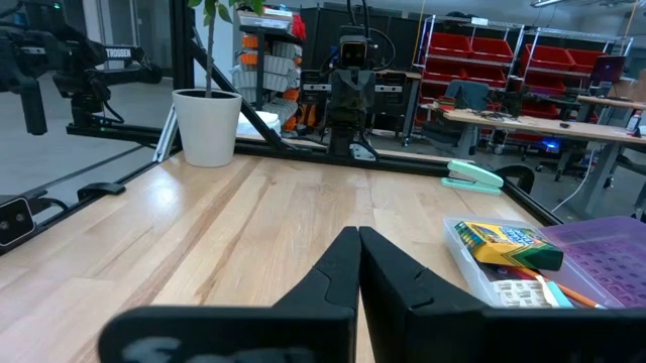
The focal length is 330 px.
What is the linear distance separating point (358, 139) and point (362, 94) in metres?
0.237

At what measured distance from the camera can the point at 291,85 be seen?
270.6 cm

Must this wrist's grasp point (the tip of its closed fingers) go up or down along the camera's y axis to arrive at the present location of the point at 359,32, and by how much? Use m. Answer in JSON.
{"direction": "up", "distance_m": 0.301}

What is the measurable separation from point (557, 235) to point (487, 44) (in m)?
4.252

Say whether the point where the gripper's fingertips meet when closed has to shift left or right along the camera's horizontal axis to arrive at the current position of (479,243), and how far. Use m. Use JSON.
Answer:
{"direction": "right", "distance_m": 0.177}

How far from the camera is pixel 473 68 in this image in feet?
13.293

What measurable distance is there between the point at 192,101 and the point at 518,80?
4.313 meters

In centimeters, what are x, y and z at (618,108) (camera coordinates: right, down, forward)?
(285.2, -72.7, 313.7)

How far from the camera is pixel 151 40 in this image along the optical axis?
4.520 m

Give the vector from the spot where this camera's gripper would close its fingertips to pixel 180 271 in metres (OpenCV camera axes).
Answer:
(-0.167, 0.077, 0.242)

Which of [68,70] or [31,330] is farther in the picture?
[68,70]

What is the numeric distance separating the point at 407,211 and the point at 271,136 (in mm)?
352

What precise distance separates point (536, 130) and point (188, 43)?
2399mm

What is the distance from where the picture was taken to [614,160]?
261.9 cm

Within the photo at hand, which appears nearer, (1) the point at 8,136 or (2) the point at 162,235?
(2) the point at 162,235

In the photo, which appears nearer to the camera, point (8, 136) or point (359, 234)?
point (359, 234)

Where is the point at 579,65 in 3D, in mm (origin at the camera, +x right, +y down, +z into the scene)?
(3026, -1402, 3826)

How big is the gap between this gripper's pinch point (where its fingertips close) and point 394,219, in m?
0.428

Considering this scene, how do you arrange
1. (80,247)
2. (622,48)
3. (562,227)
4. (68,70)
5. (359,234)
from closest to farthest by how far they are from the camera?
(359,234), (80,247), (562,227), (68,70), (622,48)

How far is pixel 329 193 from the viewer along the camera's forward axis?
23.48 inches

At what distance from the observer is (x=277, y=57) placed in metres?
2.602

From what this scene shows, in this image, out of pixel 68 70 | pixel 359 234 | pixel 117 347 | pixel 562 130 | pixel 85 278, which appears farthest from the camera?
pixel 562 130

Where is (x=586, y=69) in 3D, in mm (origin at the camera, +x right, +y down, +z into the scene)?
(3121, -1359, 3839)

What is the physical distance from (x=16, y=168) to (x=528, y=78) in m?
5.135

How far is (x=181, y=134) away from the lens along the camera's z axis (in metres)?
0.642

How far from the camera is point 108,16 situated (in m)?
4.297

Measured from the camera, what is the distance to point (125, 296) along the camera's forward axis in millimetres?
309
